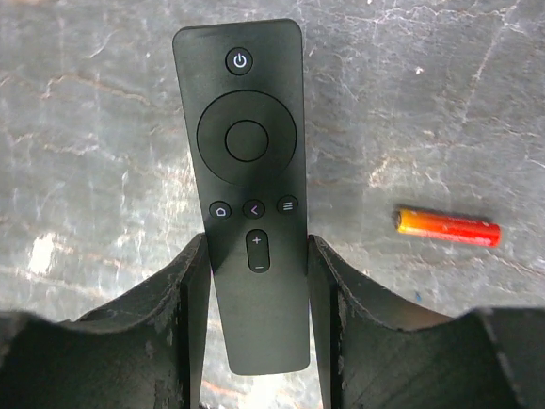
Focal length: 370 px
**gap between jaw tips and the remote control at [238, 69]? Use cm.**
7.0

